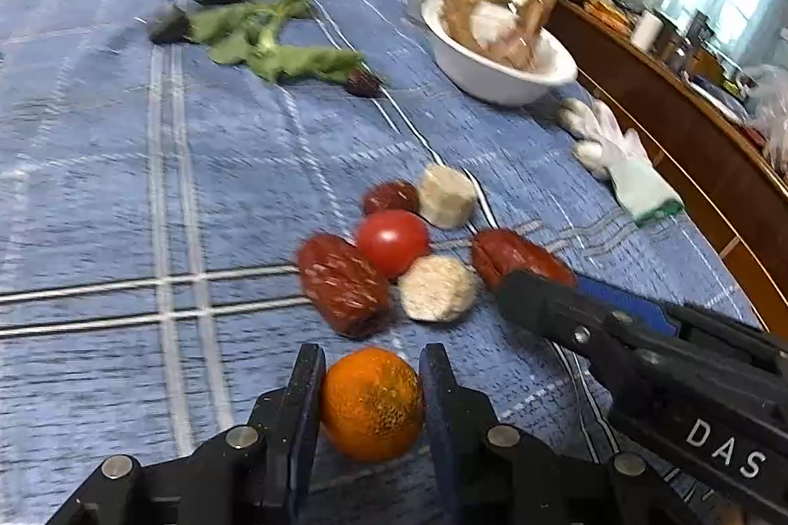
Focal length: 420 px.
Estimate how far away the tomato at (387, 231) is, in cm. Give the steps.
Real size ≈ 2.6 cm
Opposite edges: (370, 213), (415, 260)
Apparent size = √((415 − 370)² + (260 − 213)²) = 65 px
Depth = focal length × real size / apparent size = 420 × 2.6 / 65 = 16.8 cm
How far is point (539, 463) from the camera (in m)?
0.067
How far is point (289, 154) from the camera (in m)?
0.216
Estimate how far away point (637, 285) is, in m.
0.230
